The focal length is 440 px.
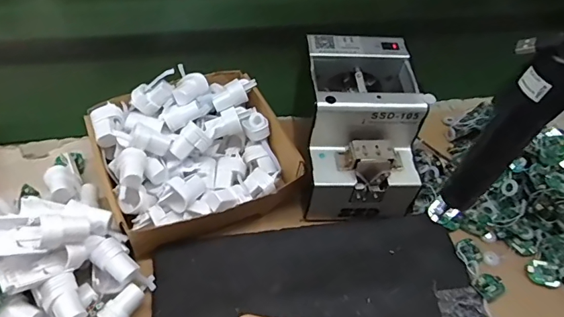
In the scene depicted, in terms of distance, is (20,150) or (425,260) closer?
(425,260)

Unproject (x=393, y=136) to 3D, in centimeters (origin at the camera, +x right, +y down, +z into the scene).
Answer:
(12.9, -2.6, 51.1)

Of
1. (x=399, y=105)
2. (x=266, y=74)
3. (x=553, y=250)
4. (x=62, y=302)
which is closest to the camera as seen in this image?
(x=62, y=302)

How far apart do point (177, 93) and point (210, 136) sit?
2.68 inches

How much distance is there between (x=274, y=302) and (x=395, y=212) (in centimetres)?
18.2

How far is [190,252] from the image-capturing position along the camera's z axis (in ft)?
1.597

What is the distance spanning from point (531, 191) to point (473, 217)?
78mm

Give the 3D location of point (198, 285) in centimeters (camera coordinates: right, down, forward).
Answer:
(-8.8, 13.3, 46.6)

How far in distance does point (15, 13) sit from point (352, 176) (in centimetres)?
80.7

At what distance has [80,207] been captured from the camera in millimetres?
431

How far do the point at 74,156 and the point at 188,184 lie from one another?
0.556ft

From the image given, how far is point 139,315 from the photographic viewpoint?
17.67 inches

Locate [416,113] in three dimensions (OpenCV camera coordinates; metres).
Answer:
(0.146, -0.049, 0.480)

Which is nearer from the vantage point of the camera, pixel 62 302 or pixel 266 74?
pixel 62 302

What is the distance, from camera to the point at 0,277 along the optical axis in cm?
38.5

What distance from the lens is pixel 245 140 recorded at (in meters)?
0.570

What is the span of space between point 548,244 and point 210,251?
15.51 inches

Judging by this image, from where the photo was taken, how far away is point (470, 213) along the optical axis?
1.802 ft

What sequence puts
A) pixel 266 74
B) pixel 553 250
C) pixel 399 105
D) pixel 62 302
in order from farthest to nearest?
pixel 266 74
pixel 553 250
pixel 399 105
pixel 62 302

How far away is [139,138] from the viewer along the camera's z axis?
49.2 centimetres

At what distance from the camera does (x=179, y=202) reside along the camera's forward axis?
495 mm

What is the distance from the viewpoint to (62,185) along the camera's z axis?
47.1 cm

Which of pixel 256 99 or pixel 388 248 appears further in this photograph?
pixel 256 99
